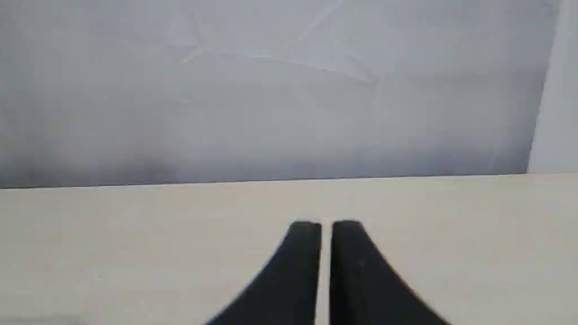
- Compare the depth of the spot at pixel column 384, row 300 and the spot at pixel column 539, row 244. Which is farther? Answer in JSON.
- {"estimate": "spot at pixel column 539, row 244"}
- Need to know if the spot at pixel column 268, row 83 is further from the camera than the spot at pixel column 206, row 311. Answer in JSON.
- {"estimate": true}
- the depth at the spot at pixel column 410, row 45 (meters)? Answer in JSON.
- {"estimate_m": 0.670}
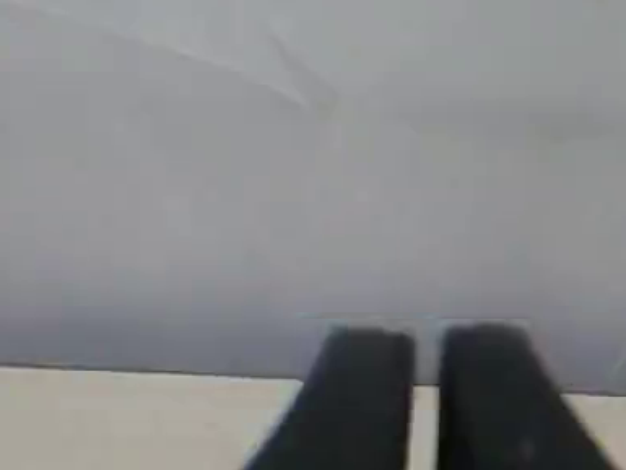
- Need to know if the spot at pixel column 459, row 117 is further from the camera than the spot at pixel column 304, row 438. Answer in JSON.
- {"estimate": true}
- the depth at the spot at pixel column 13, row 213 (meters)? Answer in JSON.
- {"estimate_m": 0.723}
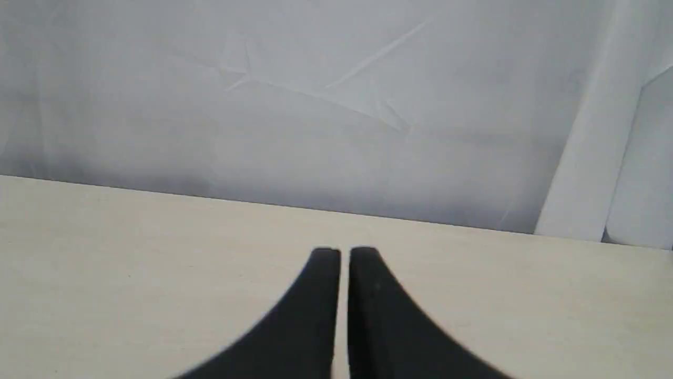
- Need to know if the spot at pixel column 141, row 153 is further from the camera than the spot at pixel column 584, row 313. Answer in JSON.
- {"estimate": true}
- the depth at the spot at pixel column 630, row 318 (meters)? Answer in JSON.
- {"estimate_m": 0.518}
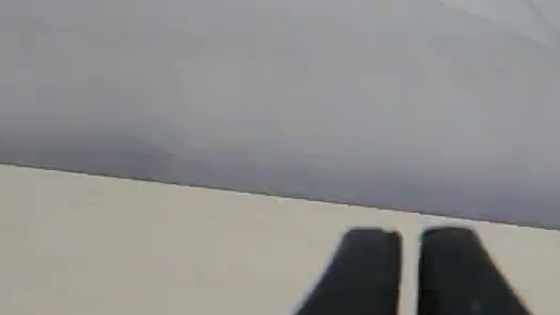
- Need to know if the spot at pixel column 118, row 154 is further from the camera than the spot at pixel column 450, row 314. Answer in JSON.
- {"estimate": true}
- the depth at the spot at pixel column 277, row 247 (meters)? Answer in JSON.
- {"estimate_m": 0.649}
